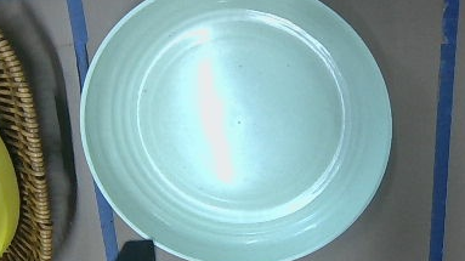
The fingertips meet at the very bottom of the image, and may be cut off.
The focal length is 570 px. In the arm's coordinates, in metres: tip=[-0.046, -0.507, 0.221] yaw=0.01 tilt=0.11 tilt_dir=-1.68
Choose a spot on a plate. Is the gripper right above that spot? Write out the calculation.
Plate: at (236, 112)
Where the gripper would land: (314, 72)
Error right in the picture ≈ -0.051 m
Error up in the picture ≈ -0.026 m
Picture right, in the arm's axes = (cos(yaw), sin(yaw)) = (cos(0.01), sin(0.01)) = (1.000, 0.010)
Picture up, in the arm's axes = (-sin(yaw), cos(yaw)) = (-0.010, 1.000)
Move = error right × picture right + error up × picture up = -0.051 × (1.000, 0.010) + (-0.026) × (-0.010, 1.000) = (-0.051, -0.027) m
Target = tip + move = (-0.046, -0.507) + (-0.051, -0.027) = (-0.097, -0.534) m
Length of the move = √((-0.051)² + (-0.027)²) = 0.058 m
Lined up (within 0.02 m)? 0.058 ≥ 0.02, so no
